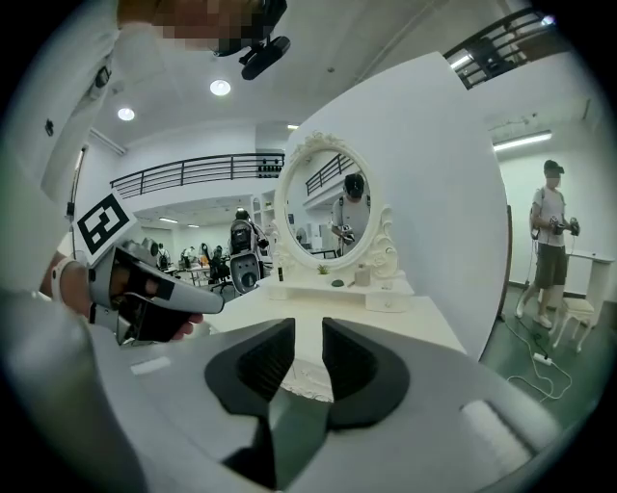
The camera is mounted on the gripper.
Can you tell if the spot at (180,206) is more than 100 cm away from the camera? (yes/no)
yes
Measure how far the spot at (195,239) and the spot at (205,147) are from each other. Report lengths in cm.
320.1 cm
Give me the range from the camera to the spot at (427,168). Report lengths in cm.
54.8 cm
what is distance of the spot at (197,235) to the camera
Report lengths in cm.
469.0 cm
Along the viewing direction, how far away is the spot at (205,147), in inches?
127.5 in
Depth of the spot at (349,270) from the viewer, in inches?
25.7 in
